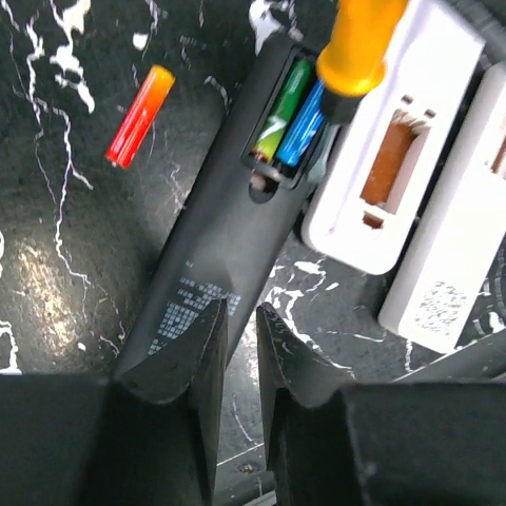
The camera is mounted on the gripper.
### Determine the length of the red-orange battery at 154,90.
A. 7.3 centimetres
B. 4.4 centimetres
B

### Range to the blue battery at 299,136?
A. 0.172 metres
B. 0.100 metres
A

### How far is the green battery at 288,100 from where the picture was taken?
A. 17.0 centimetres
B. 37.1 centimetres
A

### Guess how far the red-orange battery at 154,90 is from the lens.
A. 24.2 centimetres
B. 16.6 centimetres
B

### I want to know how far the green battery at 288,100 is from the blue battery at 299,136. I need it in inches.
0.6 inches

